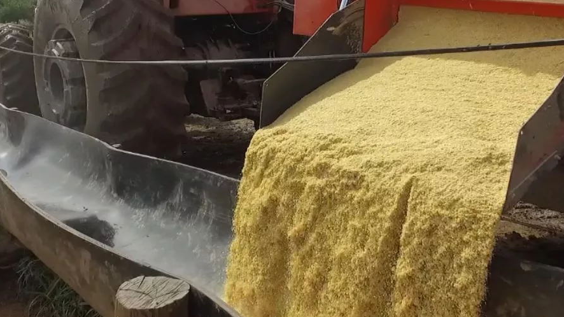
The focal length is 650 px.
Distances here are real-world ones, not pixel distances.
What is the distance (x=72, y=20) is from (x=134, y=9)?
43 cm

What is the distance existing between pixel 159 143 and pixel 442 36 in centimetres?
209

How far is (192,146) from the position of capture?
5.81 m

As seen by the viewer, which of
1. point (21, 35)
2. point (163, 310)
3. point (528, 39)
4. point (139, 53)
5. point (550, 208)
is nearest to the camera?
point (163, 310)

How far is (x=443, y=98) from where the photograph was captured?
236 cm

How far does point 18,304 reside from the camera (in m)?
3.34

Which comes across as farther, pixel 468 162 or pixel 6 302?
pixel 6 302

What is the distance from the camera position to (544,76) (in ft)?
7.33

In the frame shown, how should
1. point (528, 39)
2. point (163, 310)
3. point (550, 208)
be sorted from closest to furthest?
1. point (163, 310)
2. point (528, 39)
3. point (550, 208)

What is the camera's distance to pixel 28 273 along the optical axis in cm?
343

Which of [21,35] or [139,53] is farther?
[21,35]

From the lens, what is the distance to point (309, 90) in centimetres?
289

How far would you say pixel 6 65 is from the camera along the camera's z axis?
5.74 m

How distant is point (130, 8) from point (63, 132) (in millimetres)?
873

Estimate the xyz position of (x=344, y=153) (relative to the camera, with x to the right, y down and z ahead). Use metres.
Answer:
(0.21, -0.02, 2.19)

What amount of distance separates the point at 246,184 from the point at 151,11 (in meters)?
1.83

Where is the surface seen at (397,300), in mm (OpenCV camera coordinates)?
(337, 411, 1909)

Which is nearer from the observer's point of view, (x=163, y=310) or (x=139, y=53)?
(x=163, y=310)

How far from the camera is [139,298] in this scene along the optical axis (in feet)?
6.00

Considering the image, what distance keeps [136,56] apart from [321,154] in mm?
2017

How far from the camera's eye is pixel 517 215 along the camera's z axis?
153 inches

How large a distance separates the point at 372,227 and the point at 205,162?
11.0 ft

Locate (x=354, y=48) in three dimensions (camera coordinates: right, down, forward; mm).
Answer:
(336, -510, 2988)
